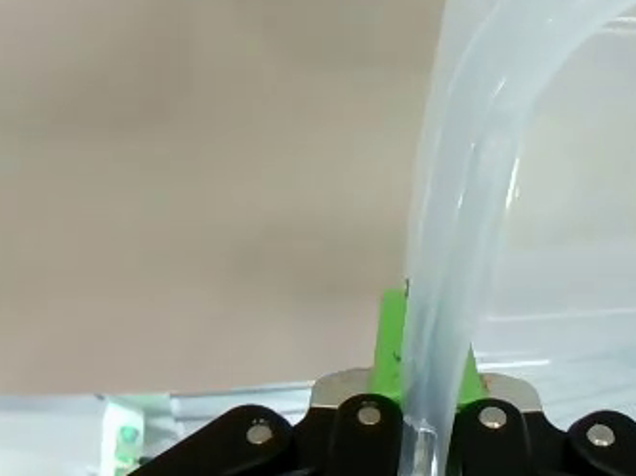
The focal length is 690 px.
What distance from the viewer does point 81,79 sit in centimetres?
30.0

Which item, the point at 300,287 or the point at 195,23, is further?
the point at 300,287

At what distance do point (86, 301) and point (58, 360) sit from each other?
0.163 ft

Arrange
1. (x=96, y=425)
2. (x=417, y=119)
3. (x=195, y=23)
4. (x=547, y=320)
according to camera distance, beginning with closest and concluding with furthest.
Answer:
(x=547, y=320) < (x=195, y=23) < (x=417, y=119) < (x=96, y=425)

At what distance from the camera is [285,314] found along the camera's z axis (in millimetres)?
383

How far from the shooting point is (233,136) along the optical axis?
324 mm

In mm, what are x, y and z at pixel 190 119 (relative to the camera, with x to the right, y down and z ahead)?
(-60, -54, 317)

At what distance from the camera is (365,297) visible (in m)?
0.382

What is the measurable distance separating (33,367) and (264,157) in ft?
0.632

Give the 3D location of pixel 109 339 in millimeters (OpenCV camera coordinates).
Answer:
(-118, 58, 379)

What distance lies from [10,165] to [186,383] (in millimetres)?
163

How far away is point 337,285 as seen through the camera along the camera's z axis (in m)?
0.377

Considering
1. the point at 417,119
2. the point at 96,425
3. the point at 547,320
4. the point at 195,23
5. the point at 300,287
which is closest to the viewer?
the point at 547,320

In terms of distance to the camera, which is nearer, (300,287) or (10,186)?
(10,186)

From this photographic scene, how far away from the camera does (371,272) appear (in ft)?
1.227

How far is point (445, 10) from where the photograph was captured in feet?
0.933

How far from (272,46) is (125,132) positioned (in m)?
0.081

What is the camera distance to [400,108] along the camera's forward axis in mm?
326

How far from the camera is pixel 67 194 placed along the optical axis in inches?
12.98

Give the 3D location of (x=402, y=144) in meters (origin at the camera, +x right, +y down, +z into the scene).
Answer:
(0.041, -0.046, 0.336)

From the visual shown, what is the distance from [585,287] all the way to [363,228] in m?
0.149

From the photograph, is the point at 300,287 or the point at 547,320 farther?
the point at 300,287
